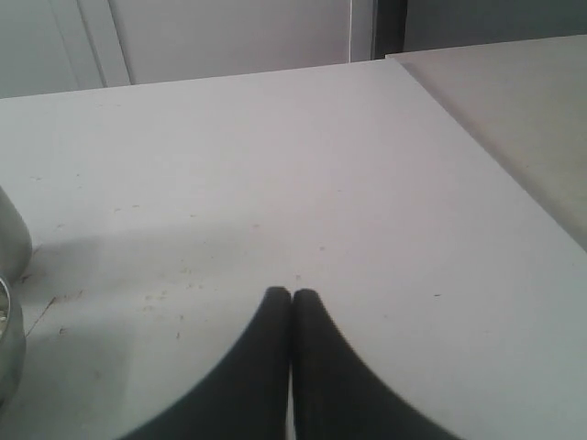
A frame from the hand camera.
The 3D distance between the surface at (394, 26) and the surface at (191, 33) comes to 495 millimeters.
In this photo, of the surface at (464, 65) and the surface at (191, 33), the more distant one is the surface at (191, 33).
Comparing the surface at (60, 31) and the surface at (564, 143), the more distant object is the surface at (60, 31).
